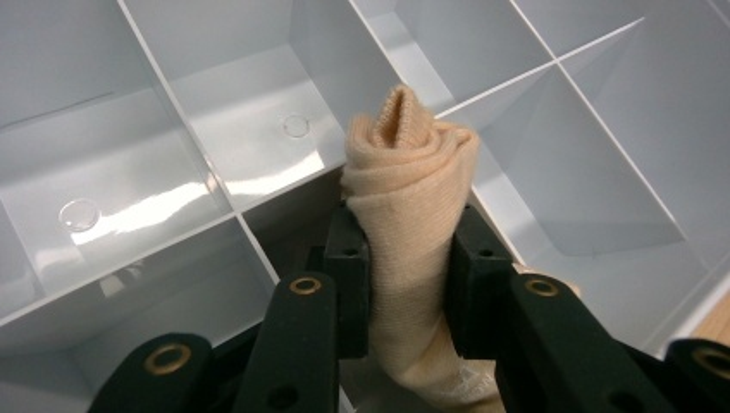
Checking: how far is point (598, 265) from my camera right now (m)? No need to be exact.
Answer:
0.15 m
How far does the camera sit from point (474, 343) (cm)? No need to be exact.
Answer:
8 cm
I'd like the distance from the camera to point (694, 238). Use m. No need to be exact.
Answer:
0.13 m
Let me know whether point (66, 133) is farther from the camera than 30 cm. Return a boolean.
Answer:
false
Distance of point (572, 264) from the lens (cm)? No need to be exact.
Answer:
16 cm
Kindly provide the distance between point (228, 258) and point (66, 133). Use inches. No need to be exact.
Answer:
3 in
